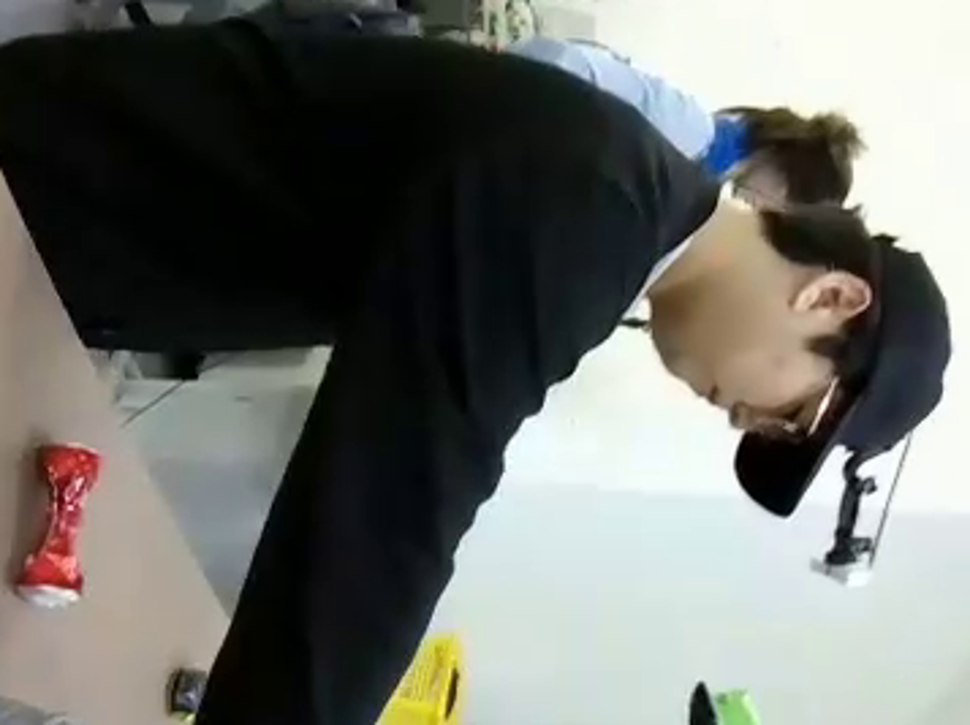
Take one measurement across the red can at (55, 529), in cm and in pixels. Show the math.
Real span ≈ 12.5 cm
Endpoints: (45, 604), (68, 445)
Span in pixels = sqrt((68 - 45)^2 + (604 - 445)^2) = 161 px
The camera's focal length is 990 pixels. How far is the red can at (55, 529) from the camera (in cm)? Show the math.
Distance from the camera = focal length * real span / span in pixels = 990 * 12.5 / 161 = 76.9 cm
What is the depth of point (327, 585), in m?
0.603
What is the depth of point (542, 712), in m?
3.550
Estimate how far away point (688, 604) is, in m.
2.934
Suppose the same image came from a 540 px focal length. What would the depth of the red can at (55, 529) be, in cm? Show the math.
Distance from the camera = focal length * real span / span in pixels = 540 * 12.5 / 161 = 41.9 cm
